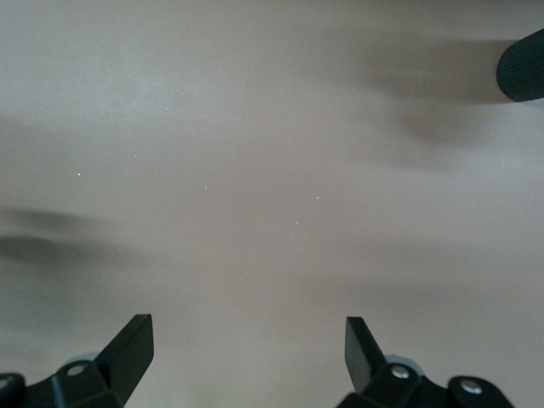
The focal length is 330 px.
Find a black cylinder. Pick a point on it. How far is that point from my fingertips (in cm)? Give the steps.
Where the fingertips would meet: at (252, 325), depth ≈ 16.4 cm
Black cylinder: at (520, 68), depth ≈ 45.6 cm
Ahead = object depth − fingertip depth = 45.6 − 16.4 = 29.2 cm
Right of the fingertips ≈ 35.6 cm
Down from the fingertips ≈ -25.1 cm
Total distance = √(ahead² + right² + down²) = √(29.2² + 35.6² + (-25.1)²) = 52.4 cm
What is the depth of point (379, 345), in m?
0.60
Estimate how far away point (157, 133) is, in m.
0.55
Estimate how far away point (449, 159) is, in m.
0.55
